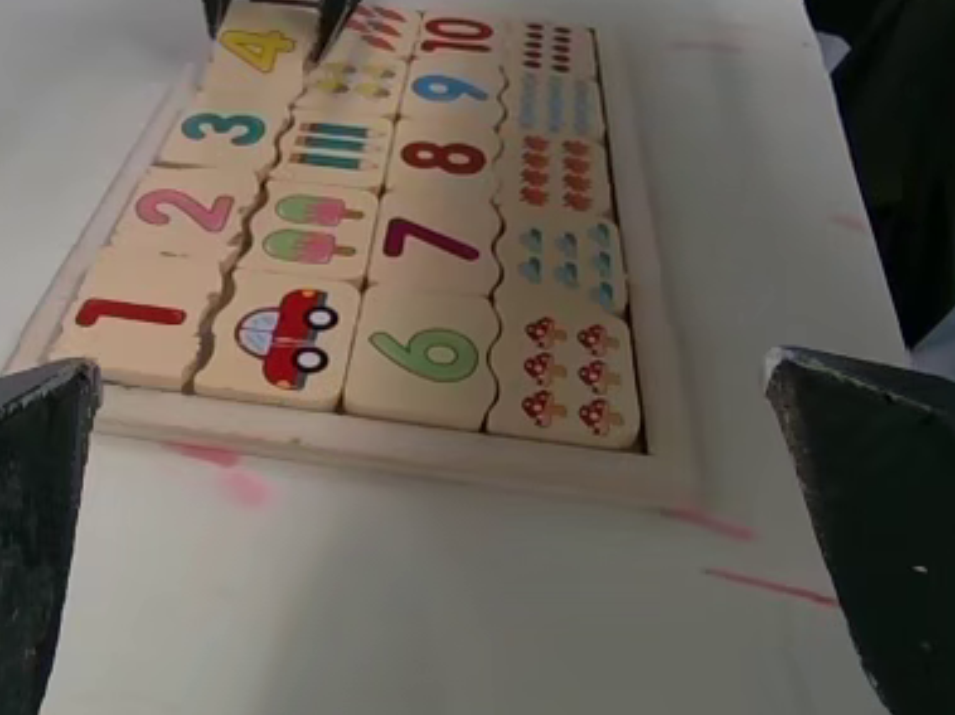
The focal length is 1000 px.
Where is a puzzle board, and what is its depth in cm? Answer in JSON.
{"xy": [379, 258], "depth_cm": 22.2}
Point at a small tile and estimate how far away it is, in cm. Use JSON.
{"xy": [419, 371], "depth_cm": 19.4}
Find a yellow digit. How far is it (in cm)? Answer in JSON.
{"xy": [260, 51], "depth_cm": 30.0}
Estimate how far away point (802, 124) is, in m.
0.289
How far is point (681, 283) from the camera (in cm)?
22.6
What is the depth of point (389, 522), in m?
0.169
